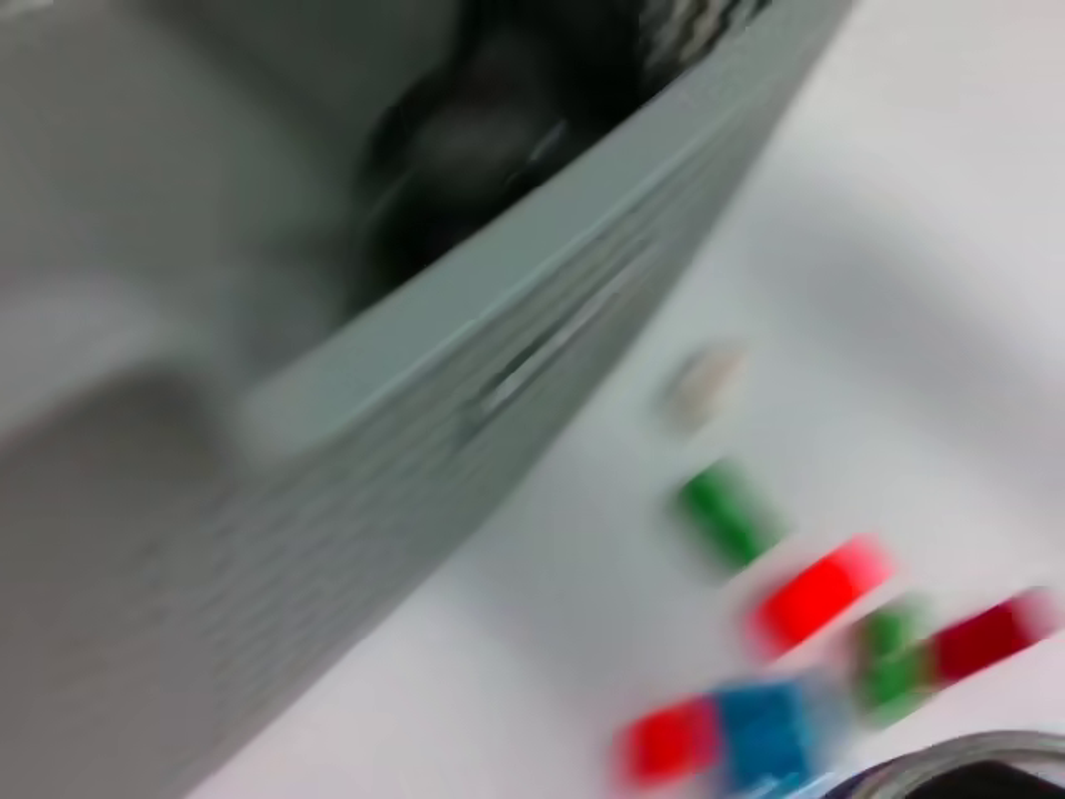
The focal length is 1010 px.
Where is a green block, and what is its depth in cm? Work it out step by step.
Location: (738, 525)
Opposite edges: (698, 474), (760, 555)
Size in pixels = √((760 - 698)² + (555 - 474)²) = 102 px
Real size ≈ 3.3 cm
Depth = focal length × real size / size in pixels = 1010 × 3.3 / 102 = 32.7 cm
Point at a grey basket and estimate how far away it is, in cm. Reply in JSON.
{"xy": [212, 531], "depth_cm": 13.9}
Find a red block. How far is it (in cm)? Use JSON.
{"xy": [844, 575], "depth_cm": 33.7}
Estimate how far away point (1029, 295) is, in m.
0.45
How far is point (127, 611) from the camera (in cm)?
13.6
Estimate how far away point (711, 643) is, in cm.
31.1
